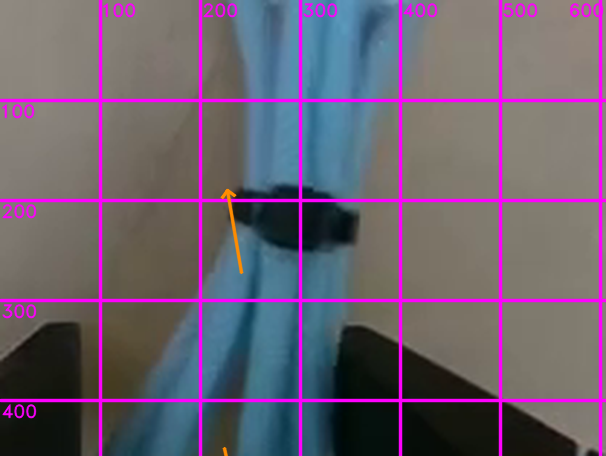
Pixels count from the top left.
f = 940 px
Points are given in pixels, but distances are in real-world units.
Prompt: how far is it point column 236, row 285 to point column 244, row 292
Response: roughly 0.1 cm

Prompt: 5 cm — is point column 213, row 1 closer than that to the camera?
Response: no

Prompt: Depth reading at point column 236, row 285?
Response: roughly 10.0 cm

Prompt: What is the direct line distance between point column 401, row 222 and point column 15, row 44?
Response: roughly 4.9 cm

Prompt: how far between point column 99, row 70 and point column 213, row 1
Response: roughly 1.6 cm

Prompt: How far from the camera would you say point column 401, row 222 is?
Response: roughly 11.4 cm

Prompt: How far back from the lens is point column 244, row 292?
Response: roughly 10.0 cm

